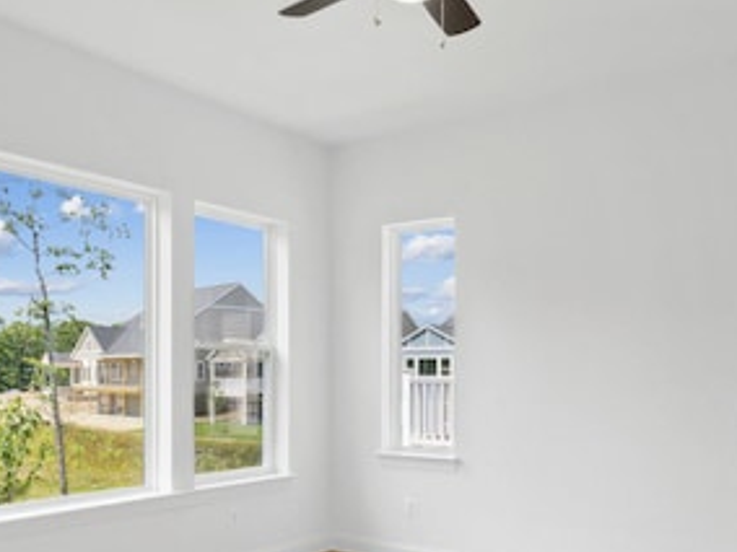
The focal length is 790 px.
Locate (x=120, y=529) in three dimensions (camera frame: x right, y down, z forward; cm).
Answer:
(-136, 139, 413)

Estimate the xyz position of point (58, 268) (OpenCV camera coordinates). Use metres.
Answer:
(-1.65, -0.03, 4.17)

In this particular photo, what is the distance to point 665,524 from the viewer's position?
4294 mm

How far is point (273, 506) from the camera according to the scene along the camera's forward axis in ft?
16.9

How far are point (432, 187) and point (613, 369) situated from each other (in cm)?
173

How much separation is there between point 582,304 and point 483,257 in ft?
2.38

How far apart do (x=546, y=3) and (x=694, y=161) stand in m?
1.36

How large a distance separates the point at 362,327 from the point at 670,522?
7.94 ft

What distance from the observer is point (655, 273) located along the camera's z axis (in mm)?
4522

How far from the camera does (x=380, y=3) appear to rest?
376 centimetres

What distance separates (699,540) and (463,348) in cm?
179

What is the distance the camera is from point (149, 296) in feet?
15.2

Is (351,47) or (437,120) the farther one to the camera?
(437,120)

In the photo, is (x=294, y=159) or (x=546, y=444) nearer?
(x=546, y=444)

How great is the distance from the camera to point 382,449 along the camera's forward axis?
5.46 m

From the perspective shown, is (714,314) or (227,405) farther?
(227,405)

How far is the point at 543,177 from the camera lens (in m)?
4.98

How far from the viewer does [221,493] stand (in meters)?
4.77

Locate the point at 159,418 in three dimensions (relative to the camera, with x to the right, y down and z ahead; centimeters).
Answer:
(-124, 85, 458)

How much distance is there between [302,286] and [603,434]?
2282mm

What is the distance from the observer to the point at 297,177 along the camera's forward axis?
18.6 feet
